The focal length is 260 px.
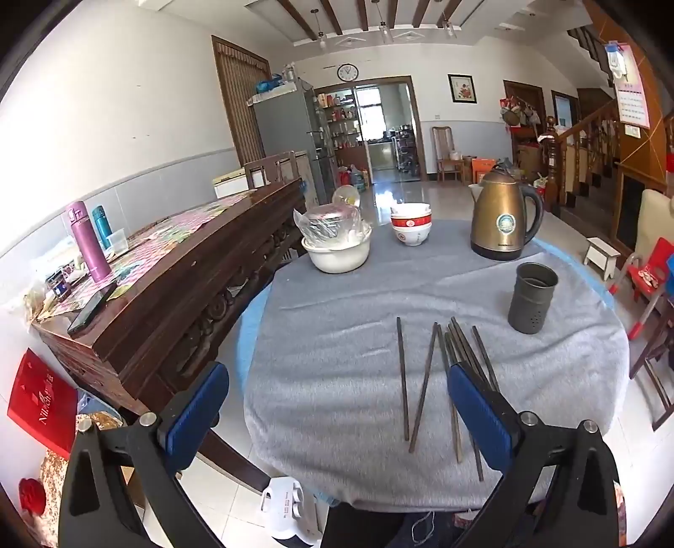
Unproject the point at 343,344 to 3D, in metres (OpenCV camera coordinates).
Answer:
(0.013, 0.096, 0.450)

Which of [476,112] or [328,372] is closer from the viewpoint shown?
[328,372]

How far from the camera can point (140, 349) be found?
1.011ft

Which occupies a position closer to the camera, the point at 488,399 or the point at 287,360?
the point at 488,399

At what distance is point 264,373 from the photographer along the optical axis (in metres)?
0.413

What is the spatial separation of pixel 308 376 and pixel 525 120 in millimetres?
5737

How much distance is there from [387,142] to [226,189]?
3.673 m

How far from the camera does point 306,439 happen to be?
0.950ft

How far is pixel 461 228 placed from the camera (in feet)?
2.727

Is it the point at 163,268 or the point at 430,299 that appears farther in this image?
the point at 430,299

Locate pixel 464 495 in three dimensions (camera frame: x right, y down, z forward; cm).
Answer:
(13.3, 21.5, 18.1)

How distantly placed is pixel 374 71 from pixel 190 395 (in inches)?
200.81

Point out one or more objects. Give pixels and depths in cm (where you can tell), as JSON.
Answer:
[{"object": "kettle", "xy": [504, 218], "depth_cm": 52.3}, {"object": "red box", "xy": [41, 403]}]

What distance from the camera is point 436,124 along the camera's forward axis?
3.689 metres

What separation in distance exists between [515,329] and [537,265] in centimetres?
12.2

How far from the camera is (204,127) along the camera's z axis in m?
1.717

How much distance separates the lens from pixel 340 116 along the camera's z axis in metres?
3.920

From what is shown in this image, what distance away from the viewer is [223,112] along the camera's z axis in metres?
1.970
